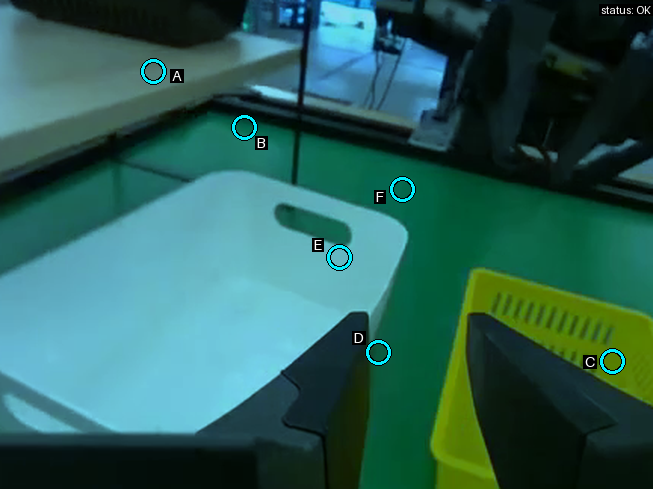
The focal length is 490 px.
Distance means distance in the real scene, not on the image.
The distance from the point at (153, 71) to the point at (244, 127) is 40.2 cm.
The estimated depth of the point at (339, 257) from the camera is 33.0 cm.
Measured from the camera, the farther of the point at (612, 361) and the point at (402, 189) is the point at (402, 189).
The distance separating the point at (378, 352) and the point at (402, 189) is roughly 27.4 cm.
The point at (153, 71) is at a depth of 28.3 cm.
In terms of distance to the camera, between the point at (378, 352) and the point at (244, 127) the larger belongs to the point at (244, 127).
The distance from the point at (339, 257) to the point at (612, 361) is 19.6 cm.
